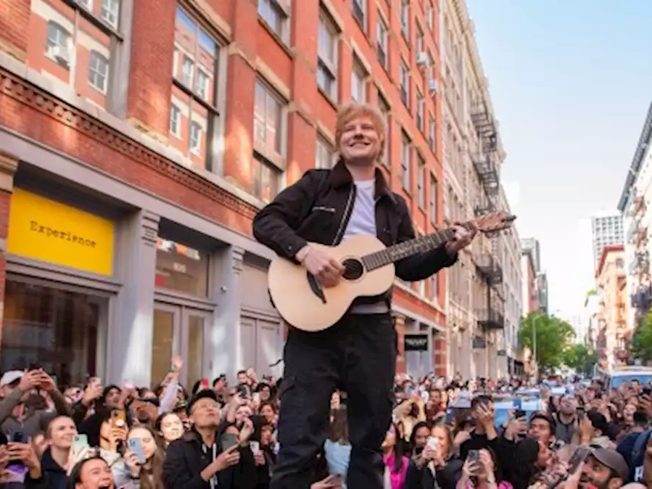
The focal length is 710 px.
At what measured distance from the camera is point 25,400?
705 cm

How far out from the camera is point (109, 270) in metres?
11.3

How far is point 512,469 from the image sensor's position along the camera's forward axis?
713cm

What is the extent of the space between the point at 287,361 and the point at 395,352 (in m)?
0.55

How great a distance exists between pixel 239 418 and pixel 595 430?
5201 mm

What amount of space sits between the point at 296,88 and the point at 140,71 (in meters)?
7.04

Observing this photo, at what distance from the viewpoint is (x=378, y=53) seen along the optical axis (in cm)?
2757

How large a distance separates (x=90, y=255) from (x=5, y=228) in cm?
227

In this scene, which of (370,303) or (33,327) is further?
(33,327)

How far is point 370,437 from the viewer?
3.30 metres

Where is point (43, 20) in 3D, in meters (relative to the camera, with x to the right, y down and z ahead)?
(-3.95, -3.13, 9.95)

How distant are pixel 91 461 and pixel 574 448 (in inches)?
234

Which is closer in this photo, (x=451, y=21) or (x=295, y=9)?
(x=295, y=9)

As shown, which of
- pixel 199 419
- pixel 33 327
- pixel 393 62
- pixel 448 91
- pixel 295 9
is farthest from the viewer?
pixel 448 91

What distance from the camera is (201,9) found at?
45.2 feet

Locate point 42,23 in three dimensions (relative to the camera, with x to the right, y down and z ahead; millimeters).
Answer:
(-3961, -3086, 9924)

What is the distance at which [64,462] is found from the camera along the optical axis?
5.86 meters

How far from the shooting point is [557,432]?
11.3m

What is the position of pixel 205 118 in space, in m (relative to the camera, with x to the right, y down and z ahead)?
(-2.38, -2.49, 14.08)

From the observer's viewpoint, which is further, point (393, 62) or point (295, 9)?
point (393, 62)

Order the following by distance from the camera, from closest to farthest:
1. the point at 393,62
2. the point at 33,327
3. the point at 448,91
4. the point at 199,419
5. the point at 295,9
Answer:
the point at 199,419
the point at 33,327
the point at 295,9
the point at 393,62
the point at 448,91

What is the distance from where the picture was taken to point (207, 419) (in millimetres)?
6149

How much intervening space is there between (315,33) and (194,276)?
940 centimetres
